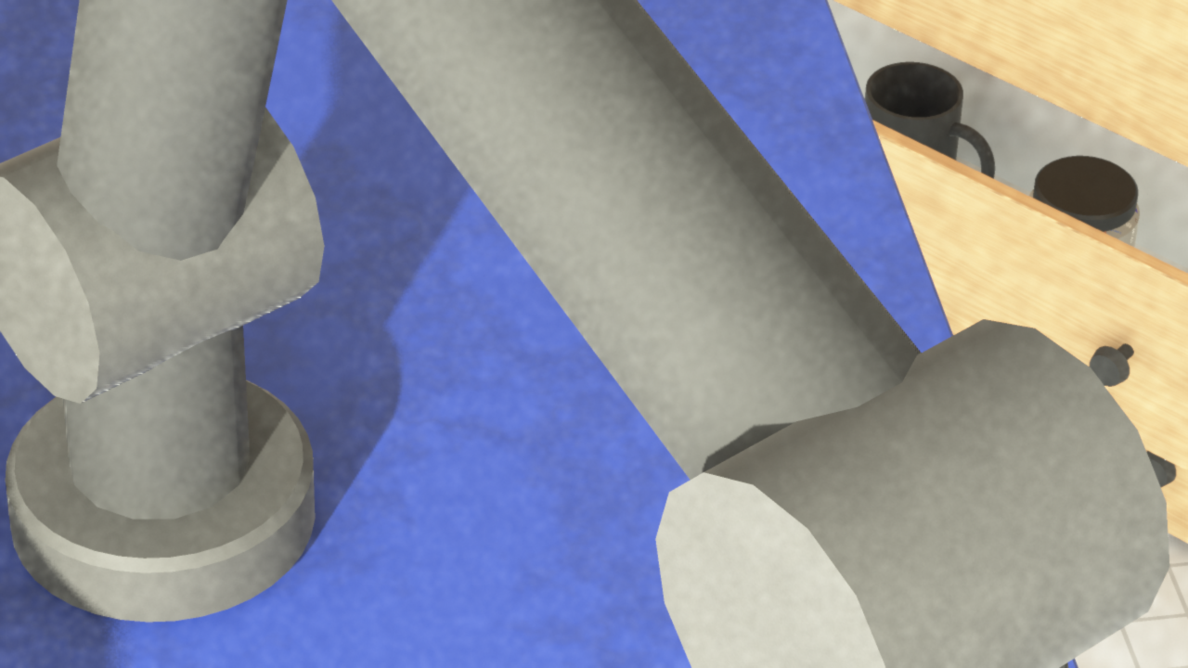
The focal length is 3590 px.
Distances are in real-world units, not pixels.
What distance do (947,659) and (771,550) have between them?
53 millimetres

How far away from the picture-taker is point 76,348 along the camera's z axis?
52.54 inches

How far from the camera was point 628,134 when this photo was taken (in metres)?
1.004

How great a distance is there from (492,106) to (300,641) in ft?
1.459

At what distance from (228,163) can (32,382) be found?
0.273 meters

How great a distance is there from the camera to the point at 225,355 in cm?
138.7

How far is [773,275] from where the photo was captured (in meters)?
0.979

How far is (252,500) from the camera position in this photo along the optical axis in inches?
56.25

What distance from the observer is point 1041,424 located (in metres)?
0.948

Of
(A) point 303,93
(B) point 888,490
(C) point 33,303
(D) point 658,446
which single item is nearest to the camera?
(B) point 888,490

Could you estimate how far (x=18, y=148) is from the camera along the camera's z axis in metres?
1.656

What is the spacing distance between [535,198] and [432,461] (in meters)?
0.497

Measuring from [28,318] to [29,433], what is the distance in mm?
107

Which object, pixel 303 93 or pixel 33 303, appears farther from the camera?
pixel 303 93

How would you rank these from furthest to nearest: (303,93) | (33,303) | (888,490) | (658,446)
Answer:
(303,93) → (658,446) → (33,303) → (888,490)

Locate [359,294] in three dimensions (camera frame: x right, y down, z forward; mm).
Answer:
(-103, -17, 1582)

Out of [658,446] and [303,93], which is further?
[303,93]

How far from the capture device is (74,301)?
4.325 feet

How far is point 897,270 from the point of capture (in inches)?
63.16

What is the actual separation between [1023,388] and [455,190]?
71.3 cm

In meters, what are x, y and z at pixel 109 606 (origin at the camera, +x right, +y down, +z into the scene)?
(-0.191, 0.107, 1.417)

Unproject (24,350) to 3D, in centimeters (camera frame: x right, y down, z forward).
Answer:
(-21.8, 0.6, 137.5)

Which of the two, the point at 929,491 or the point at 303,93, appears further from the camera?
the point at 303,93
